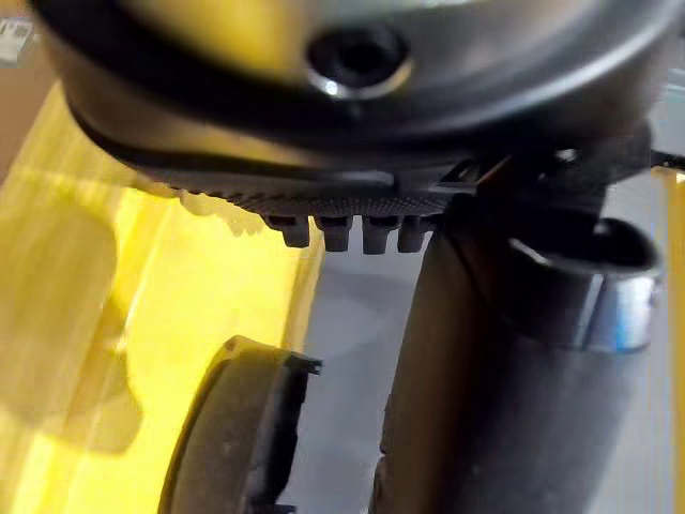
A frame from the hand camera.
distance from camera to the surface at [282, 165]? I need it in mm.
50 mm.

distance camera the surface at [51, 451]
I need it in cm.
About 9.3 cm from the camera.

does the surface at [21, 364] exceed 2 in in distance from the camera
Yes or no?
Yes.

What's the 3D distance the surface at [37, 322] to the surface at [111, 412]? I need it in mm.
Roughly 40 mm in a straight line.

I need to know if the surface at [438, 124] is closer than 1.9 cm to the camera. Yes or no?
No.

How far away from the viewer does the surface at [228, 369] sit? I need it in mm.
Depth: 182 mm.

